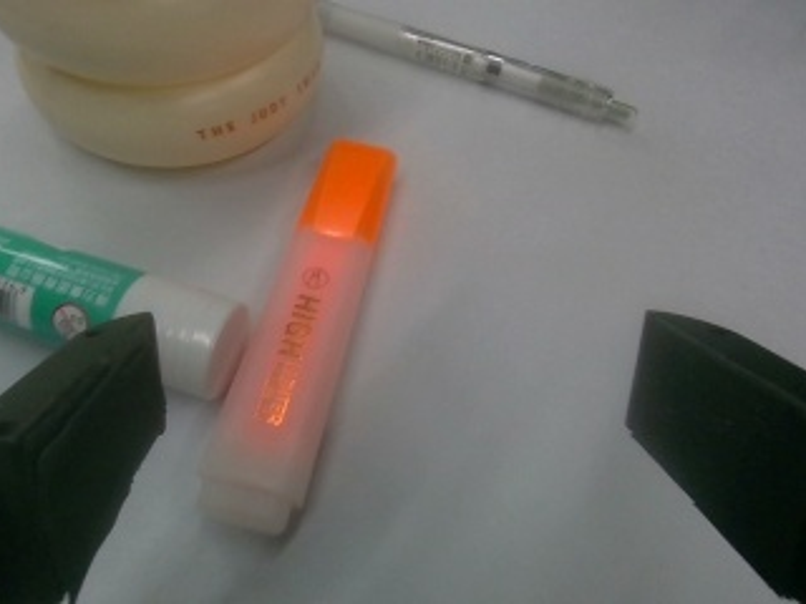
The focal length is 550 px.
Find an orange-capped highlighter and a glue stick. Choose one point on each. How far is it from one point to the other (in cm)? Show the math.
Orange-capped highlighter: at (258, 459), depth: about 12.6 cm
Glue stick: at (46, 290), depth: about 13.4 cm
Difference across the image: about 6.6 cm
Depth difference = 13.4 - 12.6 = 0.8 cm
Distance = sqrt(difference across the image^2 + depth difference^2) = sqrt(6.6^2 + 0.8^2) = 6.6 cm
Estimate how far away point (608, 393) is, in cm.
15.5
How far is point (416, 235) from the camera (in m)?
0.179
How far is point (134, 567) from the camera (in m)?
0.126
